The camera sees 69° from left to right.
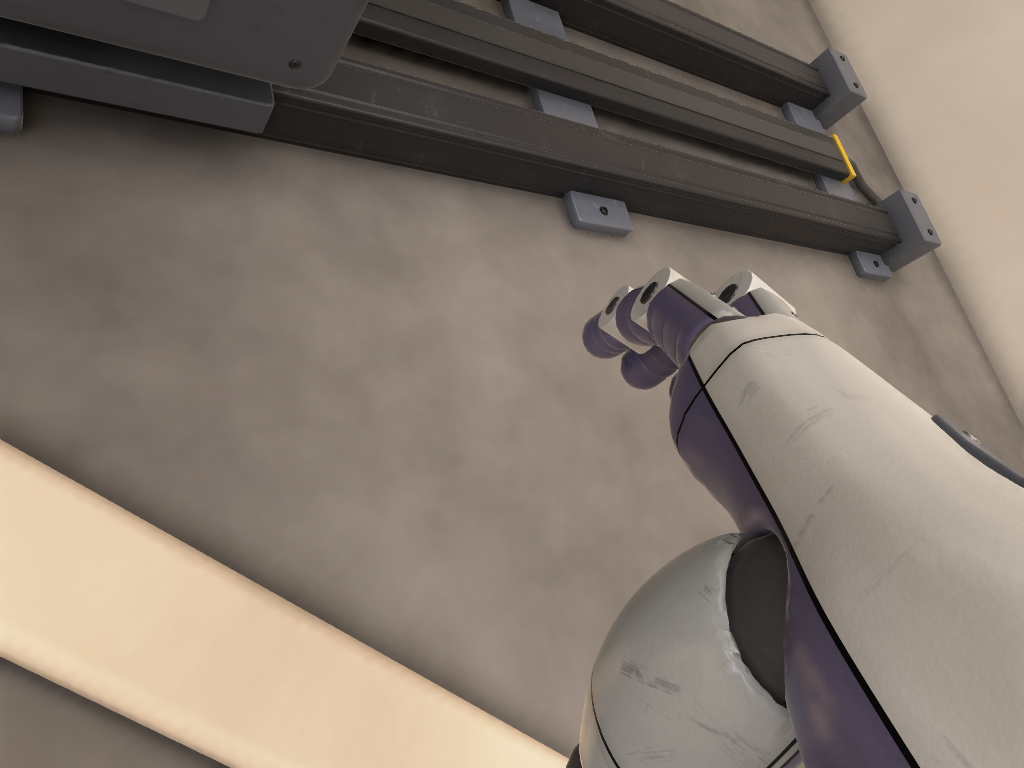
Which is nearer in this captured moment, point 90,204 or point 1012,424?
point 90,204

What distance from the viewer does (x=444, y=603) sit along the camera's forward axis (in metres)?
0.387

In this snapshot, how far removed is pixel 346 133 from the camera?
0.461 meters

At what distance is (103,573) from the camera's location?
11.40 inches

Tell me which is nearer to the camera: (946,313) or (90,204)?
(90,204)

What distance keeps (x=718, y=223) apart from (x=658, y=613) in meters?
0.636

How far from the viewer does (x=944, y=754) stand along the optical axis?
0.214ft

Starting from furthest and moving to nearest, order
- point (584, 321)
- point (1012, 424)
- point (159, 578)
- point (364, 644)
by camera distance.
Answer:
point (1012, 424) > point (584, 321) > point (364, 644) > point (159, 578)

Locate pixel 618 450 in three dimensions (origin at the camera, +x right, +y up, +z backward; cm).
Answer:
(7.2, -4.5, -50.5)

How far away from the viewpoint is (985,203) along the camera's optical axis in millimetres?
936

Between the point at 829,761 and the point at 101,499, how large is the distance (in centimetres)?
30.2

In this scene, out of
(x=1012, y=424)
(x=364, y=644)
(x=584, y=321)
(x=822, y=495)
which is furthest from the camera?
(x=1012, y=424)

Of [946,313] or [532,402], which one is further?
[946,313]

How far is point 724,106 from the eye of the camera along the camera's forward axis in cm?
75.7

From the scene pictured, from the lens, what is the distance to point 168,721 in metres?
0.283

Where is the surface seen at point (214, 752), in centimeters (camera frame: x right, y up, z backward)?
(-11.5, -14.2, -28.9)

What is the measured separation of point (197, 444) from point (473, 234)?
0.242 metres

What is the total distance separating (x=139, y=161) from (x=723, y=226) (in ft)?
1.627

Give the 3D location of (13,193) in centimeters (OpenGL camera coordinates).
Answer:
(-23.6, 9.0, -35.4)

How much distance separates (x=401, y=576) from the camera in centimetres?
38.1

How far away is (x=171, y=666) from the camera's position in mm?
289

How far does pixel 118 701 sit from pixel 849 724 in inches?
11.25

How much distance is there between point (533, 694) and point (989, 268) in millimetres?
851
